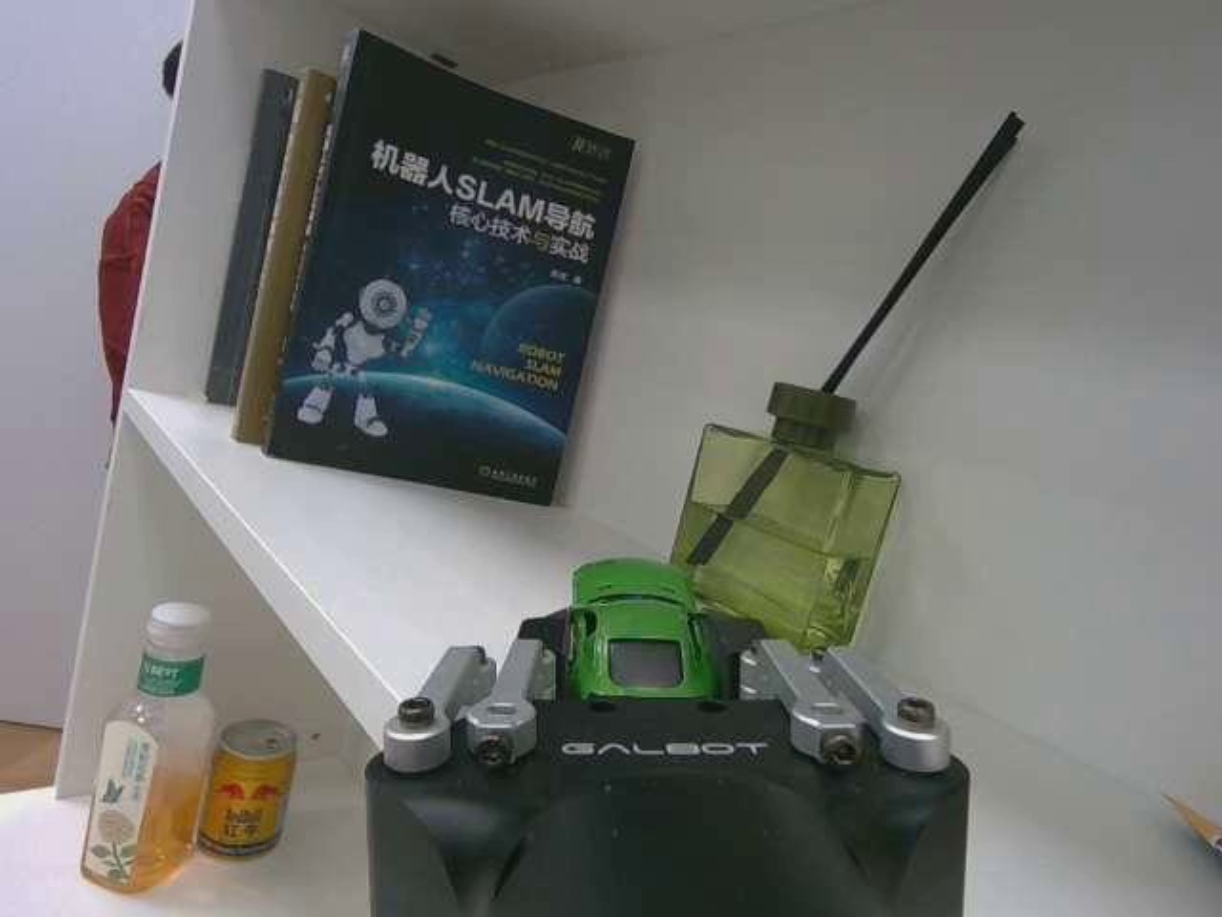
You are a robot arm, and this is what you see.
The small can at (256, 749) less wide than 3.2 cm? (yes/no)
no

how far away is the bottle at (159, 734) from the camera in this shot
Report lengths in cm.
52.3

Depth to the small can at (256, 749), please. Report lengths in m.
0.592

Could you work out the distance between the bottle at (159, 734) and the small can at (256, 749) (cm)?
8.6

